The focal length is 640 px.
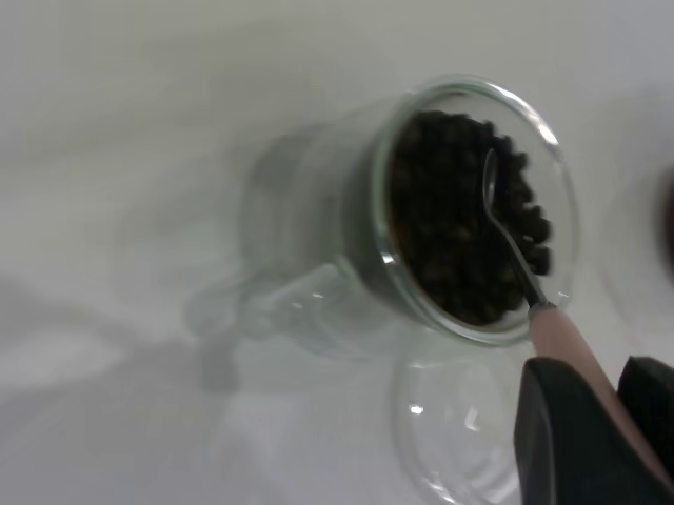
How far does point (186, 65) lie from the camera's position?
262 millimetres

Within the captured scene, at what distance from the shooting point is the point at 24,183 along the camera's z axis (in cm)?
22.6

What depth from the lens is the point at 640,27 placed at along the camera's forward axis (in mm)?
416

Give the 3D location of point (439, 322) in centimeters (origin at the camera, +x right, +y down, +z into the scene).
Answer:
(3.0, 2.0, 20.3)

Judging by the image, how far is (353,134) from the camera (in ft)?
0.97

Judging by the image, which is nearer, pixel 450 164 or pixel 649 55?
pixel 450 164

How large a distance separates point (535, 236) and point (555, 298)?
4.70 inches

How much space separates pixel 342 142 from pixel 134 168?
0.09m

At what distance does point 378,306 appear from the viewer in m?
0.29

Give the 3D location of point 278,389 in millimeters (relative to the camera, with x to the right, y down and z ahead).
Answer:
(-26, 53, 261)

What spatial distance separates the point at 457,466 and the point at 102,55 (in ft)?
0.75

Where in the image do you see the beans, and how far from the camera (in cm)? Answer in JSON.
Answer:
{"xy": [463, 221], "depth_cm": 22.2}

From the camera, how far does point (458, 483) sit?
0.970 ft

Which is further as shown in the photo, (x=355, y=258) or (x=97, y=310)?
(x=355, y=258)

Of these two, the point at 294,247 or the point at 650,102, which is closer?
the point at 294,247

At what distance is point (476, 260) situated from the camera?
8.67 inches

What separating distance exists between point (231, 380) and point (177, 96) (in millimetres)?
115

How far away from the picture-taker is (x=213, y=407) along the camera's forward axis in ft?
0.81
